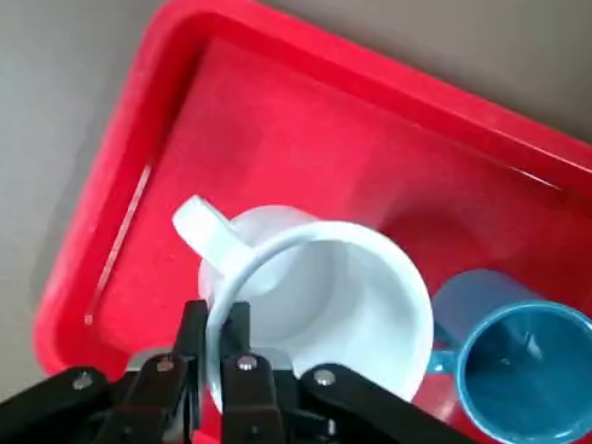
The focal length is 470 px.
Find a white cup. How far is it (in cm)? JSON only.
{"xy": [334, 293], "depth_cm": 19.4}
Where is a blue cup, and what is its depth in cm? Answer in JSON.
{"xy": [532, 365], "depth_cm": 27.5}
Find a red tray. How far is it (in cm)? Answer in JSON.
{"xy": [248, 108], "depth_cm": 29.0}
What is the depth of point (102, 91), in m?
0.296
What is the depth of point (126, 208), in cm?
30.0
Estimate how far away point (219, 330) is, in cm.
13.3
